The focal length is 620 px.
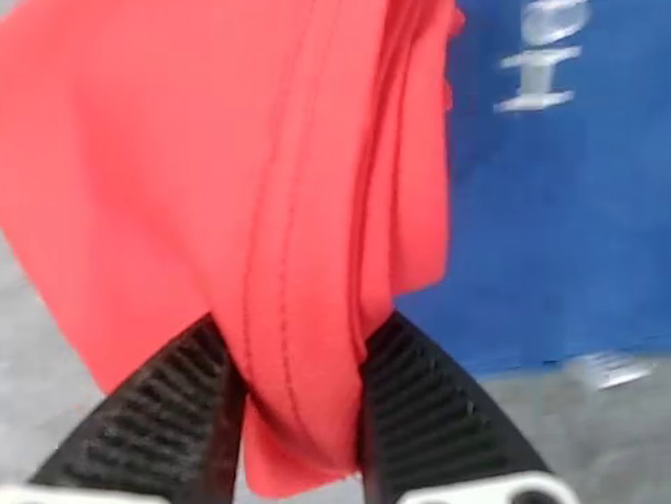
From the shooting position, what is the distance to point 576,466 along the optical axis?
236 mm

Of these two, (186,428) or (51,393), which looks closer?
(186,428)

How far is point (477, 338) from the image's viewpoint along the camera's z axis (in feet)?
0.664

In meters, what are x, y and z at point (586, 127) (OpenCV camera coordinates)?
(0.079, -0.039, 0.196)

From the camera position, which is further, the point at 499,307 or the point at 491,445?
the point at 499,307

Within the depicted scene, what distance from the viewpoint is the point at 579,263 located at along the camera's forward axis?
0.200 metres

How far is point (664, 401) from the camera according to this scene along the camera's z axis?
23.2 cm

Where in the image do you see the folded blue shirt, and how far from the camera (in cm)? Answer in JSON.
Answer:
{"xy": [593, 174], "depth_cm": 19.8}

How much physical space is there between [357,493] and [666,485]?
0.379 ft

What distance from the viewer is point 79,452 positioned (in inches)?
3.40

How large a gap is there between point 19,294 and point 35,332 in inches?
0.58

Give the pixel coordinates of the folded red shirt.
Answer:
(207,132)

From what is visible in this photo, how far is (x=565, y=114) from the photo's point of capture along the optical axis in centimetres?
19.5

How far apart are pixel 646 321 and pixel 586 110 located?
0.233 feet

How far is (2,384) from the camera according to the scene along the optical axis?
0.228 meters

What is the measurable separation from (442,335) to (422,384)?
10.1 cm

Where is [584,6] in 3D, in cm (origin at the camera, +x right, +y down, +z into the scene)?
(7.4, -7.3, 18.4)

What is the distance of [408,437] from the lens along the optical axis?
0.305 feet

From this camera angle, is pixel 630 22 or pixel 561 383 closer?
pixel 630 22
